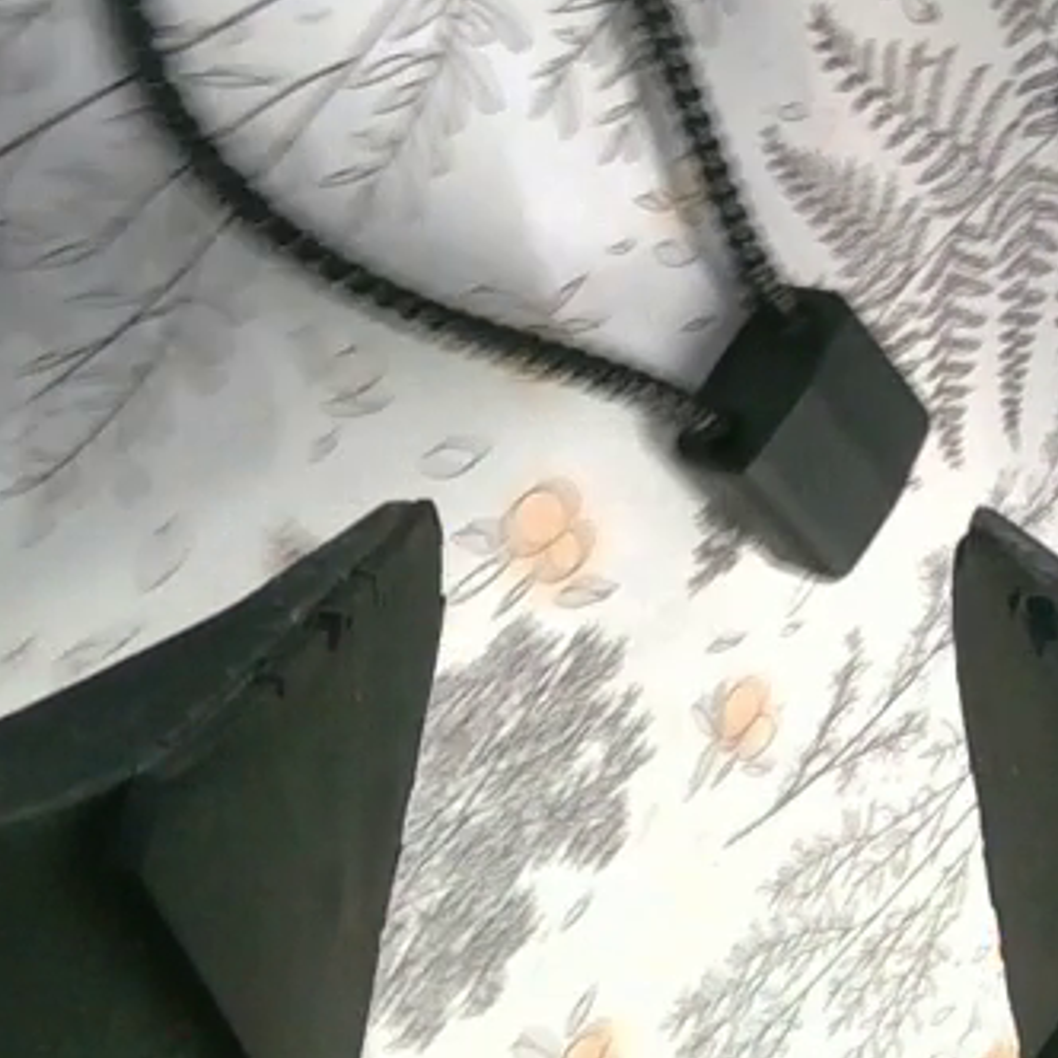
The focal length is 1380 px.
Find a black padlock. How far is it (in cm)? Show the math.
Location: (807, 441)
Endpoints: (741, 529), (873, 338)
Size in the image = sqrt((873 - 741)^2 + (529 - 338)^2) = 232 px
True size ≈ 3.4 cm
Distance from the camera = focal length * true size / size in the image = 1380 * 3.4 / 232 = 20.2 cm
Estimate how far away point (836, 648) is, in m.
0.24
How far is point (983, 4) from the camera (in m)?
0.23
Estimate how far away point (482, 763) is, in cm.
19.4
